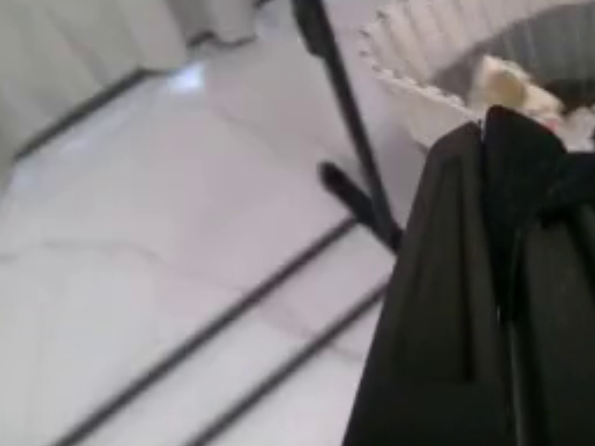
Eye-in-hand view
Looking through the camera, point (94, 233) is about 5 feet away.
The distance from point (472, 68) to point (249, 70) is 2 feet.
From point (249, 382) to point (366, 117) it is 2 feet.
From the lens, point (249, 70) is about 5 feet away.
